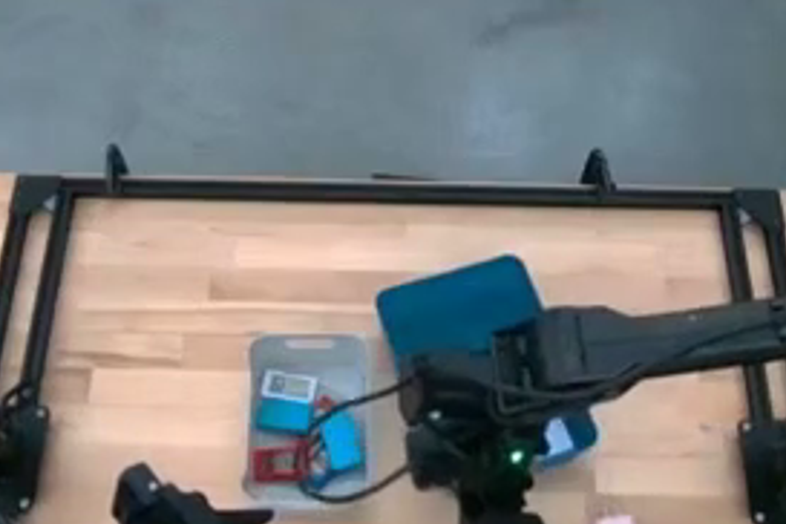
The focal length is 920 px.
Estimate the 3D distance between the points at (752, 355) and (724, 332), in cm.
2.6
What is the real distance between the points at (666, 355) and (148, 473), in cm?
38.5
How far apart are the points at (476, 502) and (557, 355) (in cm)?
18.8
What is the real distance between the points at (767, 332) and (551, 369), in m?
0.155
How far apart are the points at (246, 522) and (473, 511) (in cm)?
21.9
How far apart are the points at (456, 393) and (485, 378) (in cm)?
2.5
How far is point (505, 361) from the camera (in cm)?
71.9
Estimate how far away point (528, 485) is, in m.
0.799
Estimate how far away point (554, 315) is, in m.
0.696
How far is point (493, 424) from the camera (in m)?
0.768
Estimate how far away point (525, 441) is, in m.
0.763
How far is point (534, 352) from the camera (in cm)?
70.1
